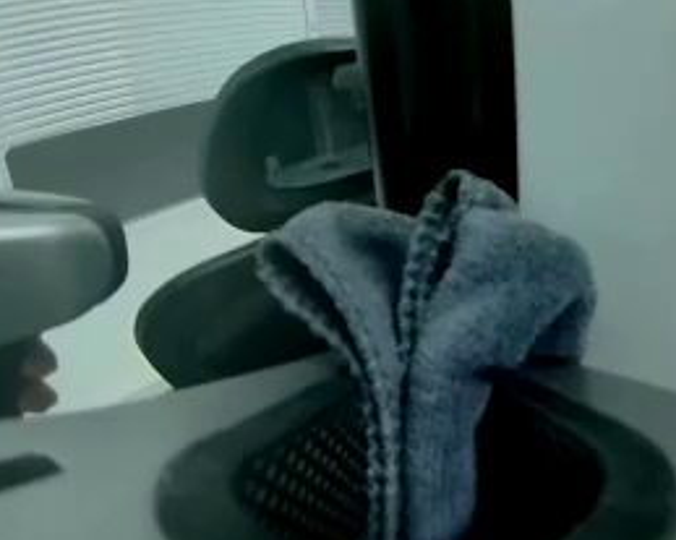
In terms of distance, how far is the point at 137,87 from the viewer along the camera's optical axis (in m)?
0.875

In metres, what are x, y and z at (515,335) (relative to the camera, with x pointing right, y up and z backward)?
(0.037, -0.015, -0.080)

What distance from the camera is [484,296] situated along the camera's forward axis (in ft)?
0.265

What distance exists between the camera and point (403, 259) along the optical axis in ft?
0.309

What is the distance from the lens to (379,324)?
0.287 feet

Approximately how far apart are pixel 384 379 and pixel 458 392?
0.050ft

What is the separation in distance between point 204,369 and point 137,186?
2.594ft

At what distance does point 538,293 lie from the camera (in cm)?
7.9

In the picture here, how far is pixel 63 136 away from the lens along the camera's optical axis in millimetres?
812

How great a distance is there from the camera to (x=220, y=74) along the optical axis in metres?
0.975

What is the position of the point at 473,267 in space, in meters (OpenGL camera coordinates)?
(0.029, 0.000, -0.082)

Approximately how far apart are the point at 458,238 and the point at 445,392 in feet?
0.110

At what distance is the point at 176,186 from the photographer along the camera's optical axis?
1.021 metres

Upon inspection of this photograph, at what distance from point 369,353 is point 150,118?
3.382ft

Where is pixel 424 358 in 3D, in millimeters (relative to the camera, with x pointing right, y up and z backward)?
(17, -19, -82)

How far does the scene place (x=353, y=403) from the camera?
0.087 m

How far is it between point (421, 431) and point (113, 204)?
1.045 meters
